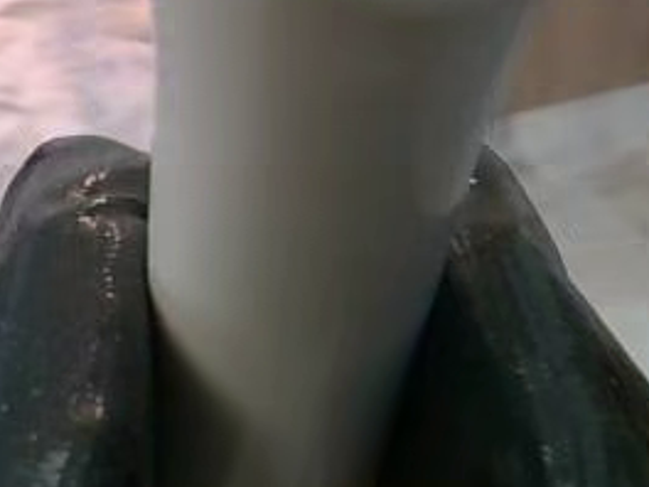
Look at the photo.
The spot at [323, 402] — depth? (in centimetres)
7.1
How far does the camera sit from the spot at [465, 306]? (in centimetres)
7.1
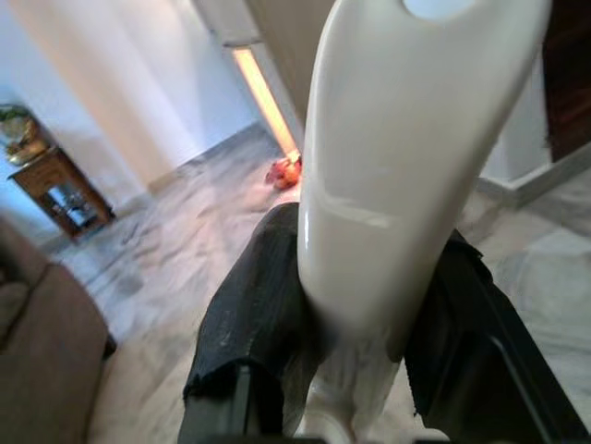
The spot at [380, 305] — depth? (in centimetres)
6.0
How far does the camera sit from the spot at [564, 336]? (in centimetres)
85.5
